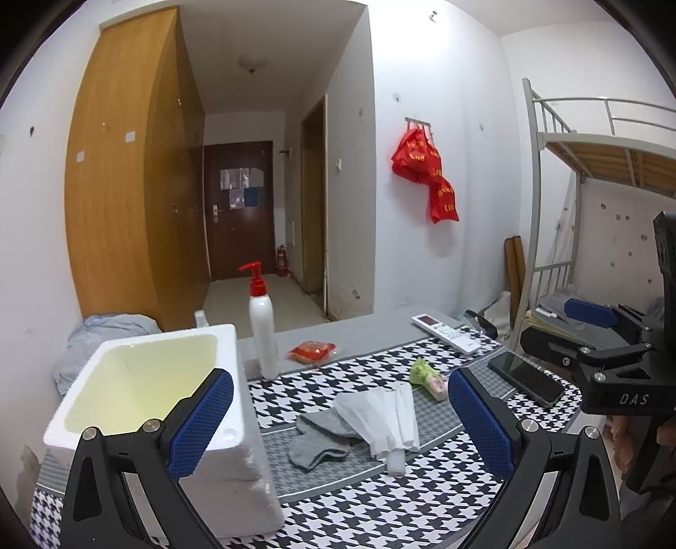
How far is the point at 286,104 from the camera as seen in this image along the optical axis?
114.96 inches

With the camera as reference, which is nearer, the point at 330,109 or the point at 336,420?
the point at 336,420

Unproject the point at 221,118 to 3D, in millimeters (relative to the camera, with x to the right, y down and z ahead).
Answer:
(-1751, -2592, 2907)

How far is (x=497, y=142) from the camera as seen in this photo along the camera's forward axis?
5.300 feet

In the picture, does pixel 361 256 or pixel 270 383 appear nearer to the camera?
pixel 270 383

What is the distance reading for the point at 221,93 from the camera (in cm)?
223.4

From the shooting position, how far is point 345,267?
6.277ft

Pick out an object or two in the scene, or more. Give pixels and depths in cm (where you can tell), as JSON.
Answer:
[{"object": "white folded cloth", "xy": [385, 418], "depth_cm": 31.4}, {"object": "white foam box", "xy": [237, 448], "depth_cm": 12.4}, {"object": "grey sock", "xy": [317, 448], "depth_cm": 27.6}, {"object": "bunk bed", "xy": [612, 159]}, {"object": "black phone", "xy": [528, 376], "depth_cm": 37.1}, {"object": "small green-and-pink soft packet", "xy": [427, 376], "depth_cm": 38.1}]

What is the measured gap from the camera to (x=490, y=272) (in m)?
1.967

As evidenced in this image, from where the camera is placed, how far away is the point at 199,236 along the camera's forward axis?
2.858 metres

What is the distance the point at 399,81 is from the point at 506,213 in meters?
1.431

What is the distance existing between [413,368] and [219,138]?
13.142 ft

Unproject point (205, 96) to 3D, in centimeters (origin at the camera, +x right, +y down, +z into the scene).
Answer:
(-167.0, -244.3, 219.4)

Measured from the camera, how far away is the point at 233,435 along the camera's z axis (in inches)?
5.09

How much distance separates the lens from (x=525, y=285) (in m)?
1.202

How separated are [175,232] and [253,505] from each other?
209.6 cm

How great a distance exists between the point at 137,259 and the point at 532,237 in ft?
6.950

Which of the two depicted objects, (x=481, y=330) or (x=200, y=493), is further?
(x=481, y=330)
